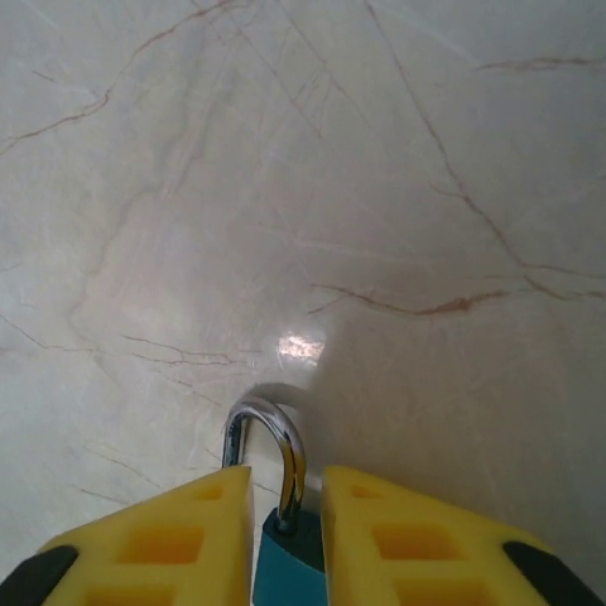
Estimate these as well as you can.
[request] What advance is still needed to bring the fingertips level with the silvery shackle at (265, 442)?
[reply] 0.011 m.
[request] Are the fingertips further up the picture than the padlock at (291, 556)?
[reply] Yes.
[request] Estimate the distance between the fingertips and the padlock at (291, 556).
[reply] 0.011 m.
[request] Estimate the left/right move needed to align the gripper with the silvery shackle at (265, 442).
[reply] Left: 0.004 m.
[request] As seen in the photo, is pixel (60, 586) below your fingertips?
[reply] Yes.
